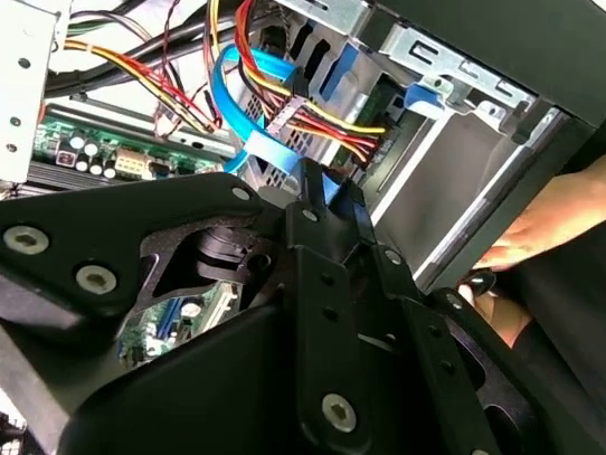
- Of pixel (474, 218) and pixel (216, 254), is the latter farther from the camera?
- no
- Of pixel (357, 382) and pixel (266, 284), is the latter farther from the camera?
- yes
- Of pixel (420, 168) and pixel (540, 234), is the latter farther from the camera?
- yes
